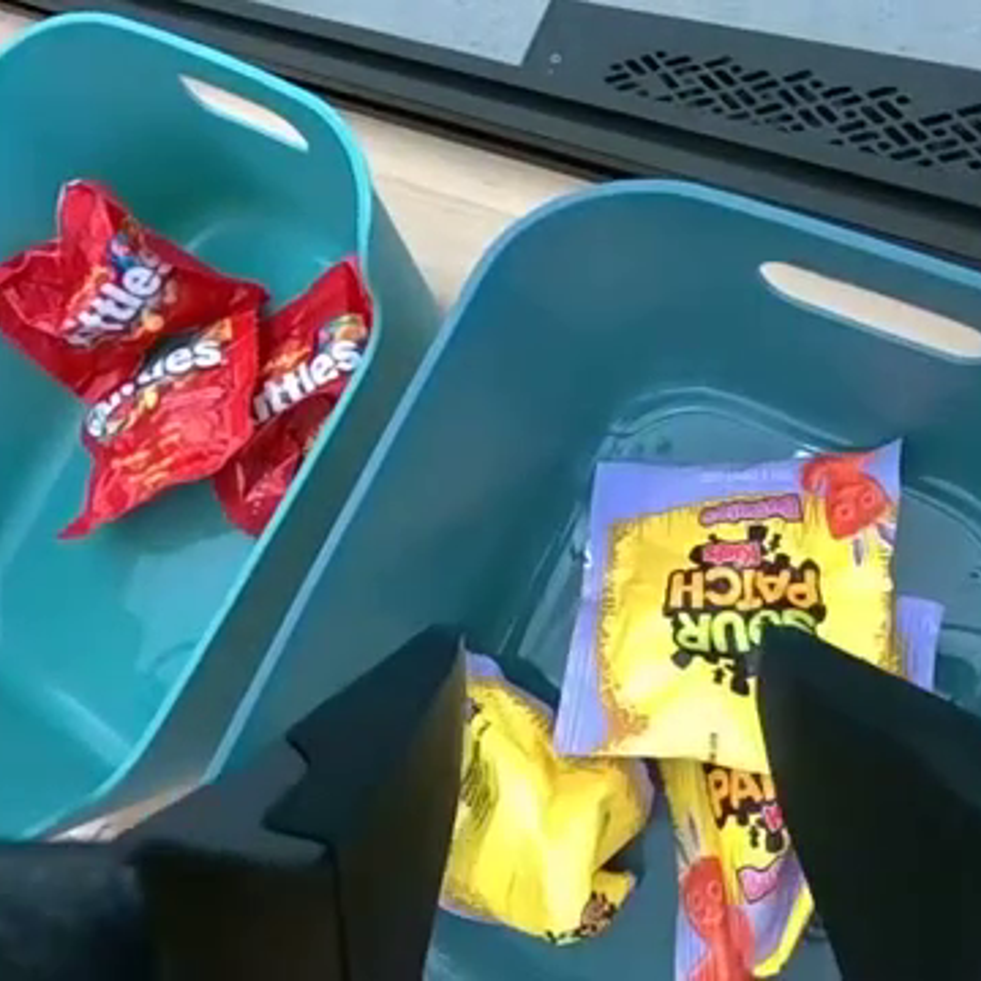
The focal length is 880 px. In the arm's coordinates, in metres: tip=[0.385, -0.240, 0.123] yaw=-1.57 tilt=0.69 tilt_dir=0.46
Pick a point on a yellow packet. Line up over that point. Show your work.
Yellow packet: at (739, 549)
Spot straight below the gripper: (719, 679)
Error right in the image: about 0.005 m
Error up in the image: about 0.029 m
Image right, in the arm's axes = (cos(yaw), sin(yaw)) = (cos(-1.57), sin(-1.57)) = (0.001, -1.000)
Image up, in the arm's axes = (-sin(yaw), cos(yaw)) = (1.000, 0.001)
Move = error right * image right + error up * image up = 0.005 * (0.001, -1.000) + 0.029 * (1.000, 0.001) = (0.029, -0.005) m
New position = tip + move = (0.385, -0.240) + (0.029, -0.005) = (0.414, -0.245) m
Distance to move = sqrt(0.029^2 + (-0.005)^2) = 0.029 m
Lined up before moving (within 0.02 m)? 0.029 >= 0.02, so no
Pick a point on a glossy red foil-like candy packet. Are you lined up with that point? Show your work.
Glossy red foil-like candy packet: at (173, 421)
Spot straight below the gripper: (719, 679)
Error right in the image: about -0.157 m
Error up in the image: about 0.077 m
Image right, in the arm's axes = (cos(yaw), sin(yaw)) = (cos(-1.57), sin(-1.57)) = (0.001, -1.000)
Image up, in the arm's axes = (-sin(yaw), cos(yaw)) = (1.000, 0.001)
Move = error right * image right + error up * image up = -0.157 * (0.001, -1.000) + 0.077 * (1.000, 0.001) = (0.077, 0.157) m
New position = tip + move = (0.385, -0.240) + (0.077, 0.157) = (0.462, -0.083) m
Distance to move = sqrt(0.077^2 + 0.157^2) = 0.175 m
Lined up (within 0.02 m)? 0.175 >= 0.02, so no
